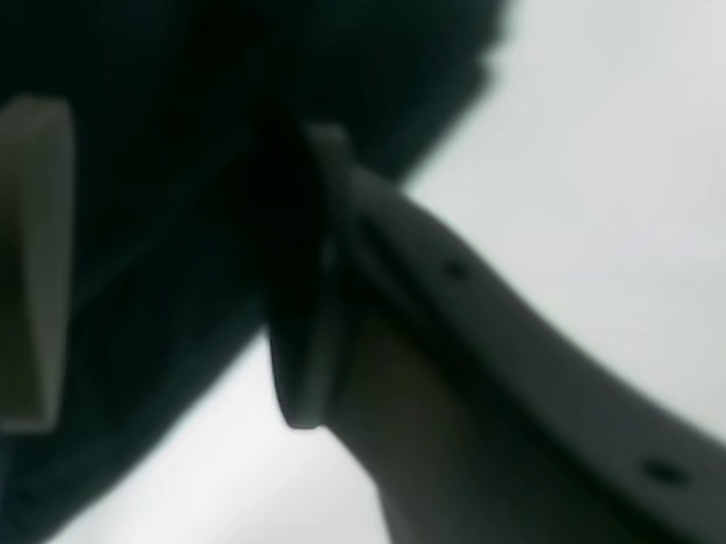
Tell me how far into the scene the spot at pixel x=533, y=176 sits, measured from the camera. Measure in millimetres. 235 mm
Length of the straight line joining the spot at pixel x=202, y=381 and the spot at pixel x=181, y=71? Measure in millimetres. 94 mm
Estimate how far from the lens the spot at pixel x=181, y=71 is. Measure in millimetres. 228 mm
Depth reading at the spot at pixel x=536, y=97? Measure in millimetres. 235 mm
